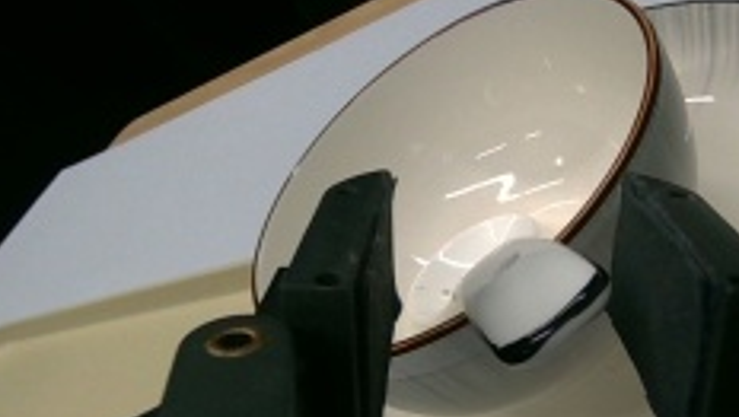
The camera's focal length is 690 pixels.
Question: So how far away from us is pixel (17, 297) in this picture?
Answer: 21.9 in

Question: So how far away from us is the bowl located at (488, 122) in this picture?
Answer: 8.0 in

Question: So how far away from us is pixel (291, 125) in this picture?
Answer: 17.6 in

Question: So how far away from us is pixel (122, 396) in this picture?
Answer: 13.4 in

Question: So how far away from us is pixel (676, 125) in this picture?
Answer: 5.1 in

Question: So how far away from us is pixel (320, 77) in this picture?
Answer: 18.6 in

